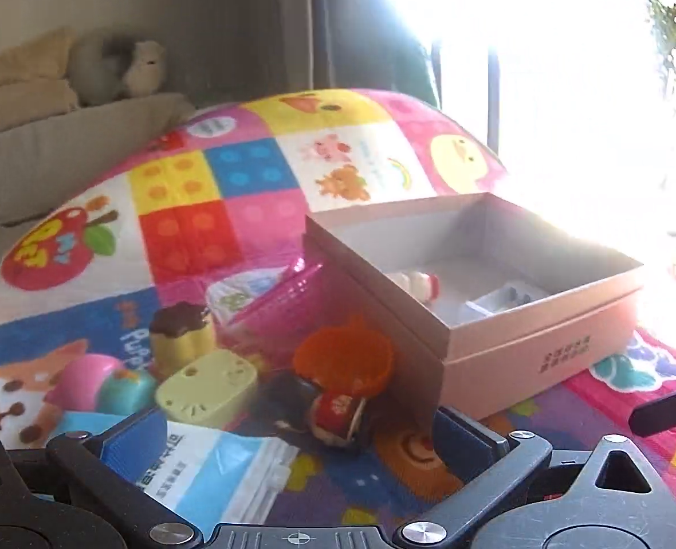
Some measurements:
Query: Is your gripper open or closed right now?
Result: It's open.
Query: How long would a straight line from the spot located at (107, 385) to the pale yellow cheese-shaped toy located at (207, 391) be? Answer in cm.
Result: 6.0 centimeters
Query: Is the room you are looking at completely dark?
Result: No, it's brightly lit.
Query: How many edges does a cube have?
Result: Twelve edges.
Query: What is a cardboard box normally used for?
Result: Storing or carrying things.
